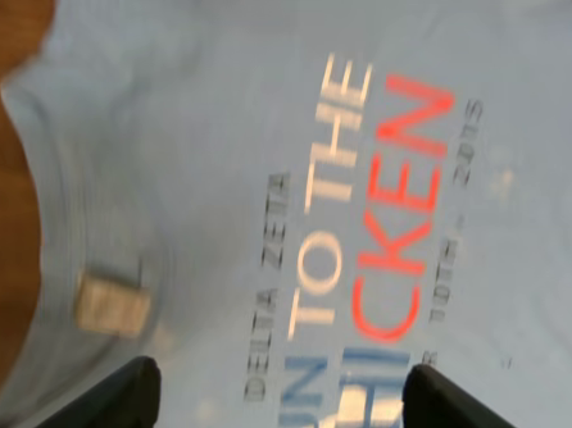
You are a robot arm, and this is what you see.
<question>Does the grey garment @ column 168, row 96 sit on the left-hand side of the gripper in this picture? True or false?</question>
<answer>true</answer>
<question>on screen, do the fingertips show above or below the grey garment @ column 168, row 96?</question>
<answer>below</answer>
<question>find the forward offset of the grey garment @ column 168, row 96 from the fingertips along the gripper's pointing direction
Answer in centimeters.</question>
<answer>17.8 centimeters</answer>
